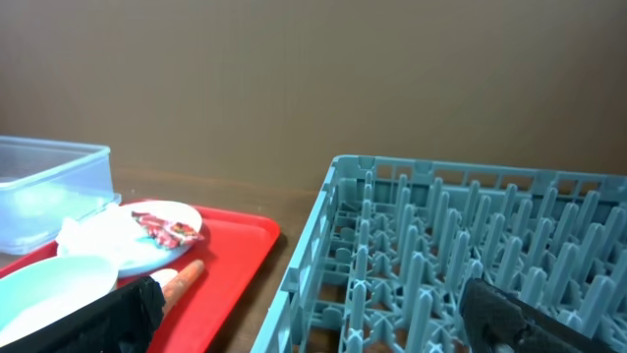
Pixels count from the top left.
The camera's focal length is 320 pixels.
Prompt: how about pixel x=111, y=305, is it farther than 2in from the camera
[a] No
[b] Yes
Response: [b] Yes

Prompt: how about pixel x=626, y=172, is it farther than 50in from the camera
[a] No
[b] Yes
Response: [a] No

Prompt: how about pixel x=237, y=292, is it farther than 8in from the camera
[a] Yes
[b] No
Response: [a] Yes

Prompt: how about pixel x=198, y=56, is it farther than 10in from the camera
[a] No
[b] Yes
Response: [b] Yes

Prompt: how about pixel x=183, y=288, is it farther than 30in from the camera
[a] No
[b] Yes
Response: [a] No

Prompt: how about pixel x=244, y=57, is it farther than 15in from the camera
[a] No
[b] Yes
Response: [b] Yes

